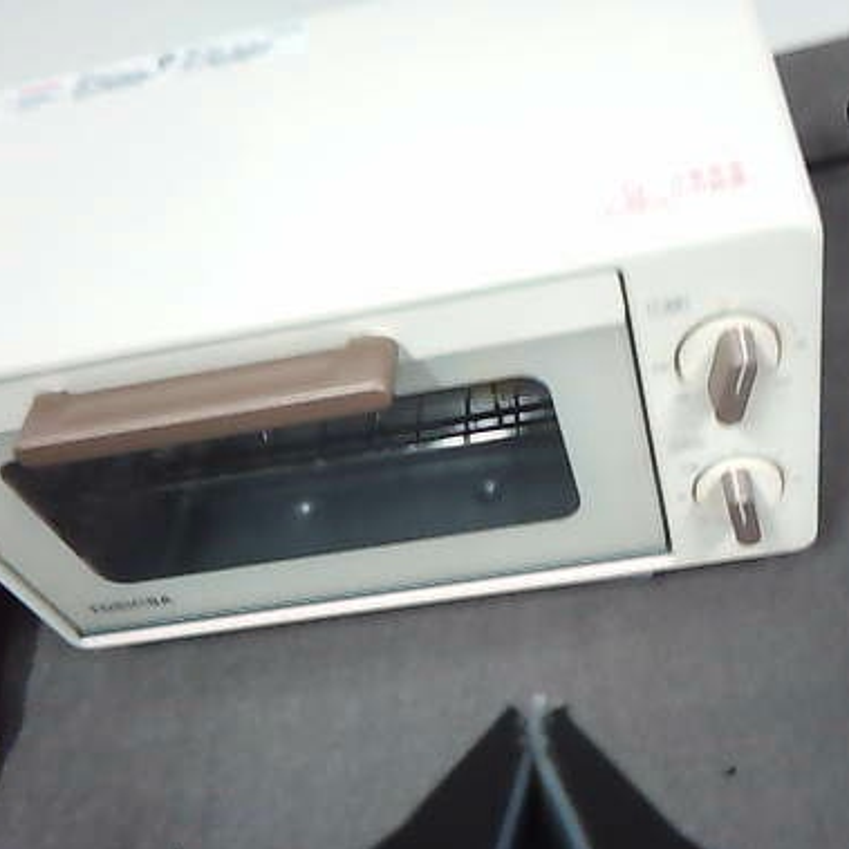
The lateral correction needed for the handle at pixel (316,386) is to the left.
